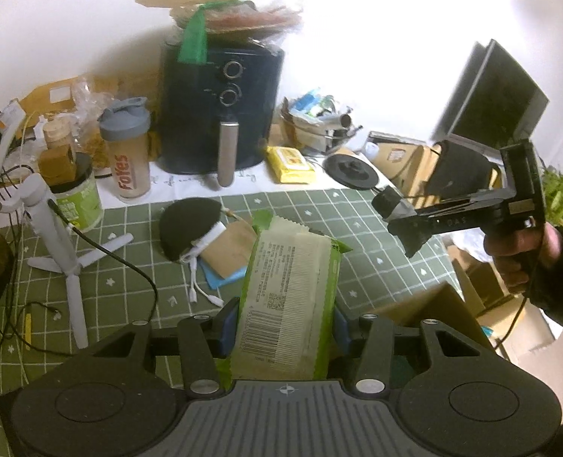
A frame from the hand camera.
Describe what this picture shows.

A black gripper holds a clear and green package over a cluttered worktable, while a person's hand holds another black gripper device on the right.

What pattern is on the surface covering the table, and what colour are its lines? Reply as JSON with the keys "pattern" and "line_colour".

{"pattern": "grid", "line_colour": "white"}

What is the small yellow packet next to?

The yellow packet is next to a round black disc.

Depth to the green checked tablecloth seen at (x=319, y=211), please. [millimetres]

587 millimeters

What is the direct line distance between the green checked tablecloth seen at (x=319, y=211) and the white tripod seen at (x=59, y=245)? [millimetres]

484 millimeters

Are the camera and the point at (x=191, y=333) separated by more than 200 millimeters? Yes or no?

No

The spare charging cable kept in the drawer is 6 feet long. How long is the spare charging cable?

6 feet long

